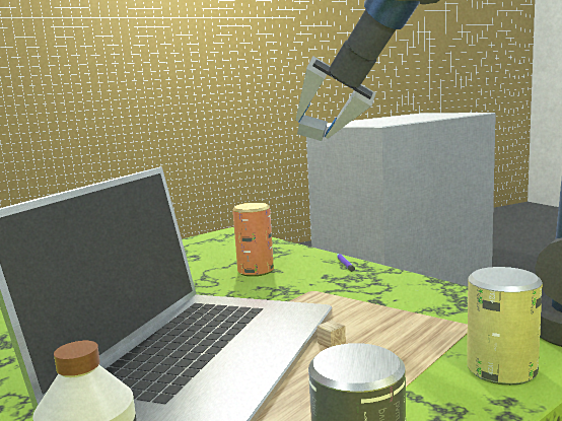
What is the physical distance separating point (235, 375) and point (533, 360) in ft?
1.041

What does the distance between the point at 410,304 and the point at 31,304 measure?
0.511 meters

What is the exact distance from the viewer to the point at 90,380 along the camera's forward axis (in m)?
0.403

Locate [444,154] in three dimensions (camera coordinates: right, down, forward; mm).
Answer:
(653, -222, 2272)

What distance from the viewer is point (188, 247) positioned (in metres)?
1.239

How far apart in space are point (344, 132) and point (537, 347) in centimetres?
162.7

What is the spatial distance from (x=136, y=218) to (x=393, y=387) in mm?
488

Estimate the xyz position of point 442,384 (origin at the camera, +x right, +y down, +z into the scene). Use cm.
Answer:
(17.3, 18.7, 60.7)

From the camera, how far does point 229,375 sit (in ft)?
2.062

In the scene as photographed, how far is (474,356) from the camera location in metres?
0.613

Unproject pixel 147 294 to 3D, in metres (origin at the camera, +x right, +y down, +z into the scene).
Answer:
(-0.183, 0.116, 0.784)

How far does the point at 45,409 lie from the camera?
15.67 inches

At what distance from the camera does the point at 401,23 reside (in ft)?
2.473

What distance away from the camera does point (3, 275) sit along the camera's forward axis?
22.77 inches

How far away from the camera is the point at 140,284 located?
30.47 inches

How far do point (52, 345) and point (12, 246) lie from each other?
116 millimetres

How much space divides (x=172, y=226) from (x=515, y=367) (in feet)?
1.689

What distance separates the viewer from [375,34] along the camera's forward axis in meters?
0.768
